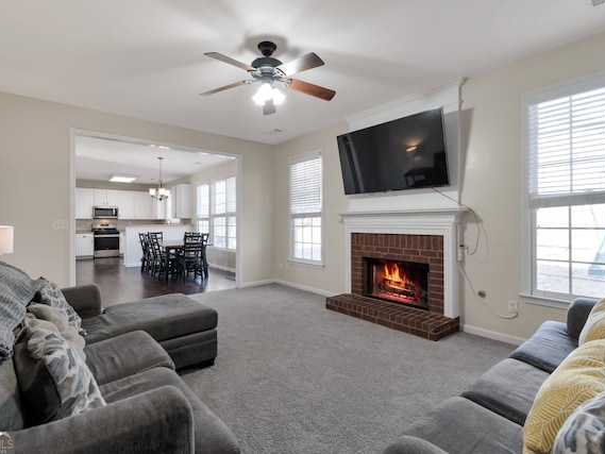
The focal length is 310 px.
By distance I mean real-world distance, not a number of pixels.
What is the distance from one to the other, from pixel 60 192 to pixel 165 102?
5.84 ft

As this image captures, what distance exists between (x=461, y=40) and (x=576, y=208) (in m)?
1.77

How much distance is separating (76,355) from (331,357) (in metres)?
2.10

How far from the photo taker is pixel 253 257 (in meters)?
5.80

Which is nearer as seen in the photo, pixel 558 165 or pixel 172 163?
pixel 558 165

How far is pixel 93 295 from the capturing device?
2470mm

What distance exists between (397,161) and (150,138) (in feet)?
11.6

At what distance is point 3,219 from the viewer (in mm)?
3516

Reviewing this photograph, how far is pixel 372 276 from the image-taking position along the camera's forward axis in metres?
4.48

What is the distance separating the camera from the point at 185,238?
672 cm

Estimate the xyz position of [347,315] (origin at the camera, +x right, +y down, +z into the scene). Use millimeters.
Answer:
(563, 1130, 4039)

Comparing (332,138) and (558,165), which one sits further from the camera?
(332,138)

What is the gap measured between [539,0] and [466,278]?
2494 millimetres

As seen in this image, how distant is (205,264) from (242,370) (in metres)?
4.79

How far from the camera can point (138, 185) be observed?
11211 mm

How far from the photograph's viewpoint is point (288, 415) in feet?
6.45

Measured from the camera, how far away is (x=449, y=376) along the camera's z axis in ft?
8.18

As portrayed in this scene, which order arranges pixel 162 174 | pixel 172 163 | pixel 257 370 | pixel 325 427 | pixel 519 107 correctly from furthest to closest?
pixel 162 174 → pixel 172 163 → pixel 519 107 → pixel 257 370 → pixel 325 427

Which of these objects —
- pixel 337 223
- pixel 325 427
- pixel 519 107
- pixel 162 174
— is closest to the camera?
pixel 325 427

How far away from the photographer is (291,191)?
573 cm

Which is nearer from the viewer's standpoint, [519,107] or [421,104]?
[519,107]

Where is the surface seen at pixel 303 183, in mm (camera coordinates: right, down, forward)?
(7, -769, 5503)

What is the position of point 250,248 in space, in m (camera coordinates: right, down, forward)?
(-0.98, 0.39, 5.77)
